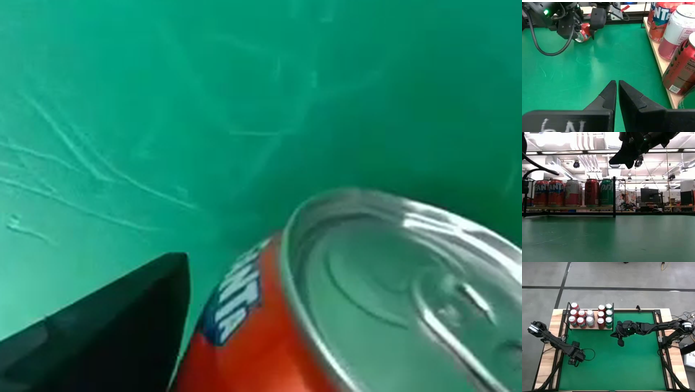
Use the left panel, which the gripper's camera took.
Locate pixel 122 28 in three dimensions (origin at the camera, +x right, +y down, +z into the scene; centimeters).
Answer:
(-2.4, -2.9, 9.3)

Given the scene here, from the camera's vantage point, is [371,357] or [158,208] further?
[158,208]

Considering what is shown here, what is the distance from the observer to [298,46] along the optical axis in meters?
0.089

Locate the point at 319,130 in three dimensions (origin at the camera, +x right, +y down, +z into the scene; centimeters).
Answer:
(1.1, -1.2, 9.5)

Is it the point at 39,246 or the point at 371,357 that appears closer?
the point at 371,357

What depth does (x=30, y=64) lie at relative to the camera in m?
0.099

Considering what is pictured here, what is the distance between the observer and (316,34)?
87 mm

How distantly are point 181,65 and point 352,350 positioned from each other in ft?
0.184

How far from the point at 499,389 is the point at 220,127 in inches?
2.49

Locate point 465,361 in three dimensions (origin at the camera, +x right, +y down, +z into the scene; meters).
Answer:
(0.029, 0.023, 0.072)

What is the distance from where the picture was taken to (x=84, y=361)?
6.9 cm

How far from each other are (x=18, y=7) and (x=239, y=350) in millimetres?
69

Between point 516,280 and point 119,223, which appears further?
point 119,223

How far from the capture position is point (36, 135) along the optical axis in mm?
107

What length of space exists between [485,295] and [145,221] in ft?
0.224

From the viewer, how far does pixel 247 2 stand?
8.6 cm

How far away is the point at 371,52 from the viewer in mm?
87

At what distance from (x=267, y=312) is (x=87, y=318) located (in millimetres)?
26

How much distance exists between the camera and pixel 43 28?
0.312 ft

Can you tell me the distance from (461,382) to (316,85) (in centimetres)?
5.3

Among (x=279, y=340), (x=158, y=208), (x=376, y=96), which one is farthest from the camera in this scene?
(x=158, y=208)

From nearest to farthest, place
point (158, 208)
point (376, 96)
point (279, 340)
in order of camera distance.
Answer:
point (279, 340), point (376, 96), point (158, 208)

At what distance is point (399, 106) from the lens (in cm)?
9.0
